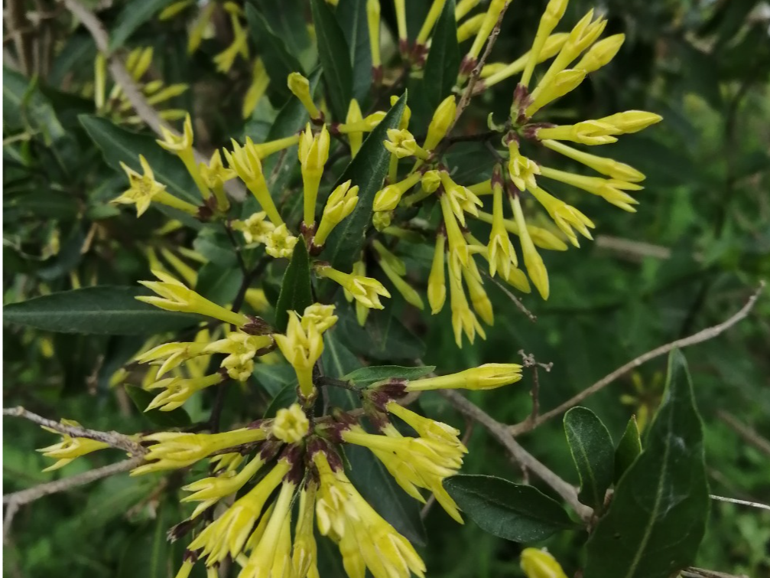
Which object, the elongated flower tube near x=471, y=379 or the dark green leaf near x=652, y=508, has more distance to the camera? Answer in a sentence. That would be the elongated flower tube.
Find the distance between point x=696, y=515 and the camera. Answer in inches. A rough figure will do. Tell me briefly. Roughly 6 inches.
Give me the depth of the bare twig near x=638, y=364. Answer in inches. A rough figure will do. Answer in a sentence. I'd say 8 inches.
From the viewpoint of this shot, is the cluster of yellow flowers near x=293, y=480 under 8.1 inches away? Yes.
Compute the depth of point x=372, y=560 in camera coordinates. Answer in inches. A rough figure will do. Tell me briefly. About 6 inches from the camera.
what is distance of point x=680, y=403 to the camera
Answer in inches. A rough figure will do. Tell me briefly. 5 inches.
